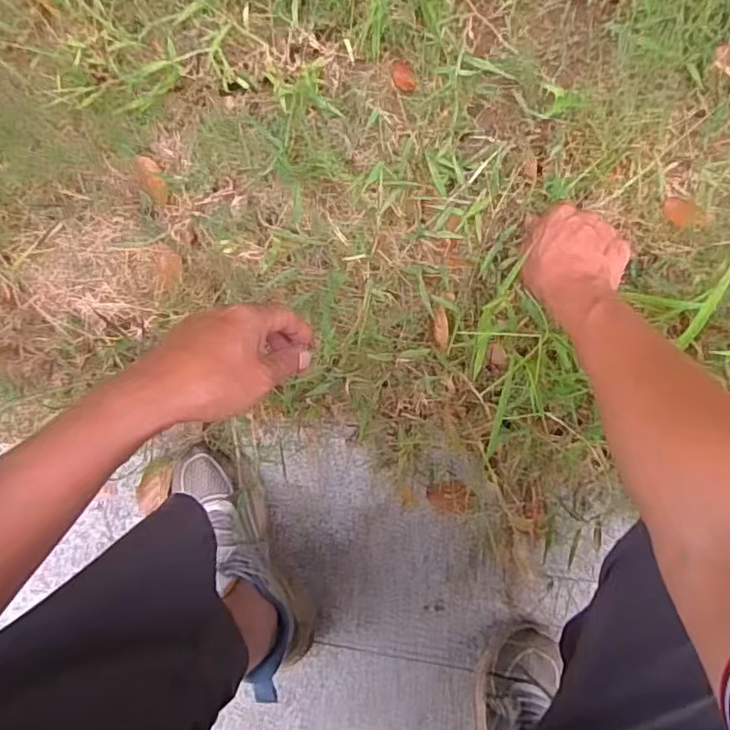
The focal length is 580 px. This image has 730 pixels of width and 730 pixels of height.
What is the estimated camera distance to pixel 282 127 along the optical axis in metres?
0.58

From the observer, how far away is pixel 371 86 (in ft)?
1.90

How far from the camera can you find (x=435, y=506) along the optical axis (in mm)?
667

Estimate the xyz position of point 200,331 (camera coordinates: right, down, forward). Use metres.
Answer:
(-0.106, -0.022, 0.374)

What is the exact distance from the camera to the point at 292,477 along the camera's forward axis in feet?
2.21

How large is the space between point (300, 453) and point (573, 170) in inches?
16.44

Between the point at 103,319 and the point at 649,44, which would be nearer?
the point at 649,44

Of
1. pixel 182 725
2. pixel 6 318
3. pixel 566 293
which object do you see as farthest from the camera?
pixel 6 318

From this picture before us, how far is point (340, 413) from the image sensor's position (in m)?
0.66

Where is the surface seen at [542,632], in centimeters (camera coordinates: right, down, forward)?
(20.6, 31.1, 67.0)

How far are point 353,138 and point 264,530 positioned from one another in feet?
1.46

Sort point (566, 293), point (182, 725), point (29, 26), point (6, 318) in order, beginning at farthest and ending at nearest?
point (6, 318) > point (29, 26) > point (566, 293) > point (182, 725)

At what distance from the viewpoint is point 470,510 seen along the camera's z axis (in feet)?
2.18

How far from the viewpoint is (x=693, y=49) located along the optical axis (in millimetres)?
504

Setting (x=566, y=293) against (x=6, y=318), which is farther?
(x=6, y=318)

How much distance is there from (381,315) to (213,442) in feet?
0.79

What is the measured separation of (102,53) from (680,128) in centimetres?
55.3

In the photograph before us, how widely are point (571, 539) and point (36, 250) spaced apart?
67.3cm

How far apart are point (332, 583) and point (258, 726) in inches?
8.67

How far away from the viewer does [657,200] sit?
560mm

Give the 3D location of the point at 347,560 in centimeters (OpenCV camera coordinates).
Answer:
(-2.1, 23.5, 69.4)

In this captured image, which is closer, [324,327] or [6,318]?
[324,327]

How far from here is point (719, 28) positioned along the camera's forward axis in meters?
0.49
